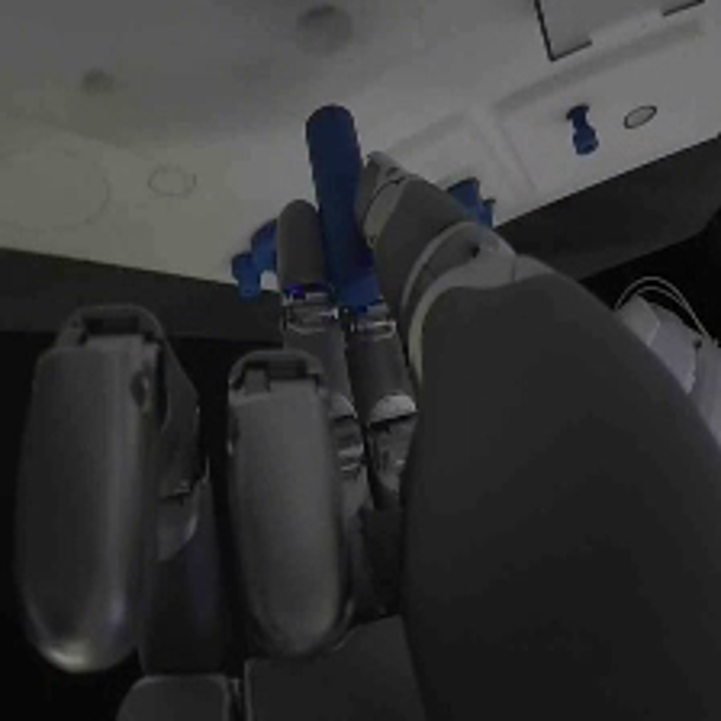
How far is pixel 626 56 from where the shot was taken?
6.28 inches

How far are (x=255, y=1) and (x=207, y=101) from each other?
0.042m

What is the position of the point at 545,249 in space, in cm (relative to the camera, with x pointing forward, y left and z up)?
(44.2, -20.2, 10.0)

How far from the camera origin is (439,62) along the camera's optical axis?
16.4 centimetres

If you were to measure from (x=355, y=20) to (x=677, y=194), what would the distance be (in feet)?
1.374

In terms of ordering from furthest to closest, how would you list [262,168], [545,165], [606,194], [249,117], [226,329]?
[226,329] > [606,194] > [545,165] > [262,168] > [249,117]

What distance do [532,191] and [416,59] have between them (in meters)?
0.171

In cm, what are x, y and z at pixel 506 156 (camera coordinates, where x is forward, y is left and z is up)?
(23.8, -8.5, 9.9)

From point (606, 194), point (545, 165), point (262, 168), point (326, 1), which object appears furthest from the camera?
point (606, 194)

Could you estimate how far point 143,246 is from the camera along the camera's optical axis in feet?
0.780

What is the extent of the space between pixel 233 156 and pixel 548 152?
18.6 centimetres

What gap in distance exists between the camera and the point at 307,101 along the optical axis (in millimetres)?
159

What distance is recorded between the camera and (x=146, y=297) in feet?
1.010

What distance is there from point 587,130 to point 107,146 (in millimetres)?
223

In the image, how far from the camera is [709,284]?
1005mm

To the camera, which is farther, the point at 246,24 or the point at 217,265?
the point at 217,265

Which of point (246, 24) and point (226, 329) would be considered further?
point (226, 329)

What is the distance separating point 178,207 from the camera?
0.695 ft

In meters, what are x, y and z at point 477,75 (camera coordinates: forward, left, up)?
(0.173, -0.049, 0.103)

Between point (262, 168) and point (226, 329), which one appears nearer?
point (262, 168)

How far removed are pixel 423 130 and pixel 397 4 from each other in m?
0.085

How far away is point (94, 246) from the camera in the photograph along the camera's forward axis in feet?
0.725

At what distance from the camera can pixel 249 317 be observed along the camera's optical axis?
1.374 ft
